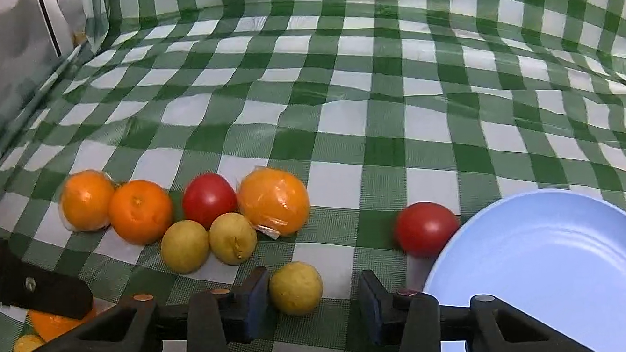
Should a rope on the green-and-white checked cloth at x=458, y=44 be pulled leftwards to centre it in the frame?
Answer: Yes.
In photo terms, if a rope tied to the green-and-white checked cloth at x=458, y=44 is pulled rightwards, does the green-and-white checked cloth at x=458, y=44 move toward the centre or away from the centre?
Answer: Away from the centre.
